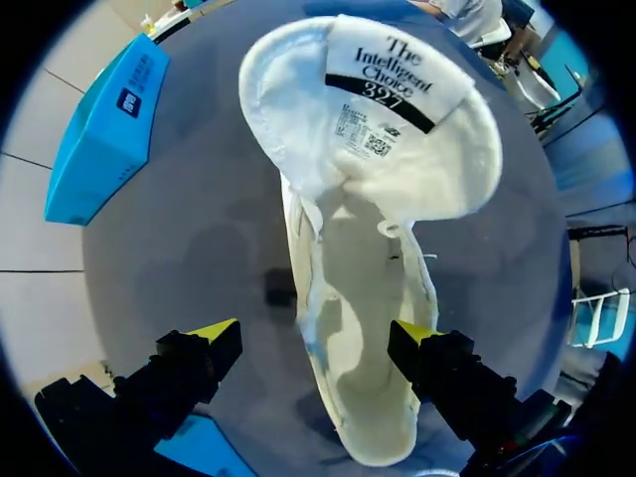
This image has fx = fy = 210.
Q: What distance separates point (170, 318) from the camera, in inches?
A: Maybe 8.5 in.
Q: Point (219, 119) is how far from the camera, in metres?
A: 0.226 m or so.
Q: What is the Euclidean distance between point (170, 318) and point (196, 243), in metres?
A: Just about 0.112 m.
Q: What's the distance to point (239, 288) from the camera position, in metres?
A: That's 0.206 m.
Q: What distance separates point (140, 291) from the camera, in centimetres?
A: 22.6 cm.
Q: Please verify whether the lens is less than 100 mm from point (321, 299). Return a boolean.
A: False
